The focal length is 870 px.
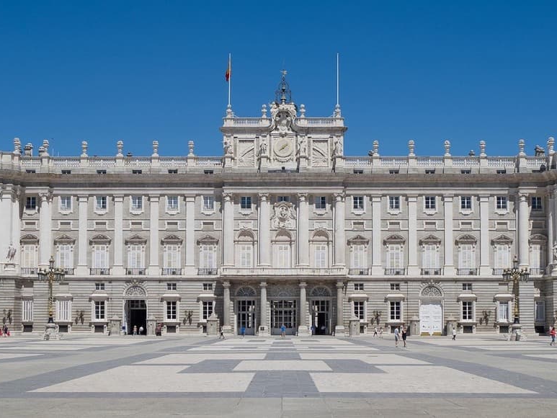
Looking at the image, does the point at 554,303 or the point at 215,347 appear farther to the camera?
the point at 554,303

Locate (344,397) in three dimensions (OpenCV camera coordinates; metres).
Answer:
(1.74, 4.95, 22.96)

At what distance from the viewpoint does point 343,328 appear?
261 ft

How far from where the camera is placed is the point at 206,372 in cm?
3078

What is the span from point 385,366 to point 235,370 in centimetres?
622

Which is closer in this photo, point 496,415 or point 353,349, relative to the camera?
point 496,415

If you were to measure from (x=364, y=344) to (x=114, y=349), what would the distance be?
1700 centimetres

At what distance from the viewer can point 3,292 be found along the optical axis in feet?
262

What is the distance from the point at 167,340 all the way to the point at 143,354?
2355 cm

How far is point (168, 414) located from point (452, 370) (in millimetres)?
15285

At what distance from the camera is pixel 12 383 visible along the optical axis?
87.0ft

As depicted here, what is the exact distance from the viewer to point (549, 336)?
77286 millimetres

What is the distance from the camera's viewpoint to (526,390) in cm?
2499

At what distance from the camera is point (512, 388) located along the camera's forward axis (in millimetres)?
25568

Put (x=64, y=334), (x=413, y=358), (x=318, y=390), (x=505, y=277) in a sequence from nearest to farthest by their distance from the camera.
(x=318, y=390)
(x=413, y=358)
(x=505, y=277)
(x=64, y=334)

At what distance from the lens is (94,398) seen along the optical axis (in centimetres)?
2261

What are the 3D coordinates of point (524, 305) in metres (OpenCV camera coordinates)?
(22.41, 8.82, 79.42)

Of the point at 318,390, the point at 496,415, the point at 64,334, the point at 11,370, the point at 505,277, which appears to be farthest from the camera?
the point at 64,334

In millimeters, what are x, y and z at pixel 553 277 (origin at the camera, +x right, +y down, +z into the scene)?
(24935, 6235, 79095)

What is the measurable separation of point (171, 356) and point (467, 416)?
24293 mm

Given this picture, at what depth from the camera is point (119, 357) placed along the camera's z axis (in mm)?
41122

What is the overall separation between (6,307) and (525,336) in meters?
45.8

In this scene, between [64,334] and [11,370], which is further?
[64,334]
